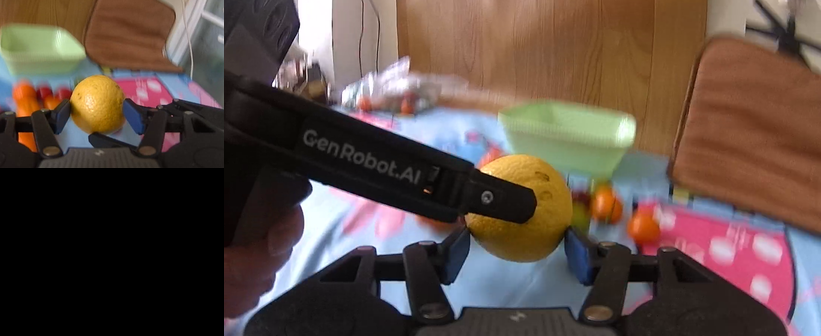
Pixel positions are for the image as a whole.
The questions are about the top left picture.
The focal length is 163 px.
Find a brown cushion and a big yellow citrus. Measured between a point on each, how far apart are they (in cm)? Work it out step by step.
Brown cushion: pixel (128, 28), depth: about 54.0 cm
Big yellow citrus: pixel (97, 104), depth: about 13.5 cm
Difference across the image: about 18.7 cm
Depth difference = 54.0 - 13.5 = 40.5 cm
Distance = sqrt(difference across the image^2 + depth difference^2) = sqrt(18.7^2 + 40.5^2) = 44.6 cm
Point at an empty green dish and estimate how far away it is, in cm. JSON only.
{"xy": [38, 50], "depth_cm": 40.2}
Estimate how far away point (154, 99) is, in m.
0.341
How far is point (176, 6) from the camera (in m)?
0.594
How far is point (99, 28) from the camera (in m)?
0.504
